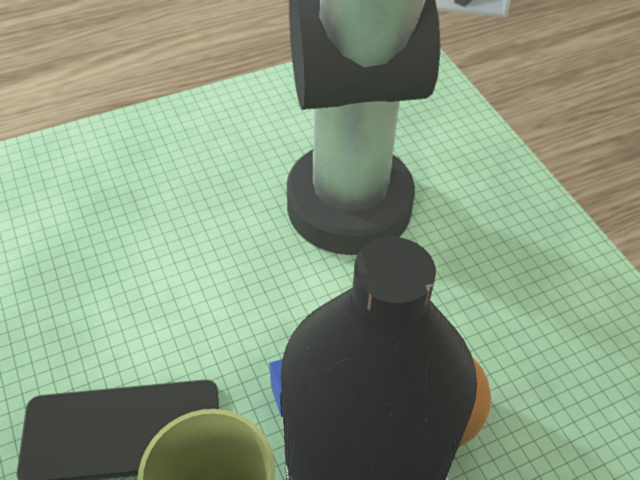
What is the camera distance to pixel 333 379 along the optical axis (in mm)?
300

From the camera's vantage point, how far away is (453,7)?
7.019 ft

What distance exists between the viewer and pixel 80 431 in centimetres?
55.2

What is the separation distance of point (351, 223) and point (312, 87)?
156 millimetres

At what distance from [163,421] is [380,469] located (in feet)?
0.949

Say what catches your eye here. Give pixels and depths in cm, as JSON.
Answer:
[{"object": "bottle", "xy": [377, 376], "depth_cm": 29.0}]

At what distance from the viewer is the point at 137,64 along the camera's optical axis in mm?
1976

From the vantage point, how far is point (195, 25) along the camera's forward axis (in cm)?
208.6

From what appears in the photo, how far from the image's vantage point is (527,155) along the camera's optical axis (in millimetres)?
750

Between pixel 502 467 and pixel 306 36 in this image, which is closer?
pixel 306 36

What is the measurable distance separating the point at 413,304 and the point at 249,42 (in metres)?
1.875

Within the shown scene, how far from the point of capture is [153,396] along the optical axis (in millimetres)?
571

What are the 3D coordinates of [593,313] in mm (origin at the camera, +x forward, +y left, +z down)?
(634, -232, 62)

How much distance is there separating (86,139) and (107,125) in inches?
1.07

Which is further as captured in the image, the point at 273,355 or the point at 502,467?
the point at 273,355

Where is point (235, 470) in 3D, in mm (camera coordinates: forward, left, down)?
(507, 57, 156)

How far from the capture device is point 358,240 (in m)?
0.648

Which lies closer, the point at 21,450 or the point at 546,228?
the point at 21,450
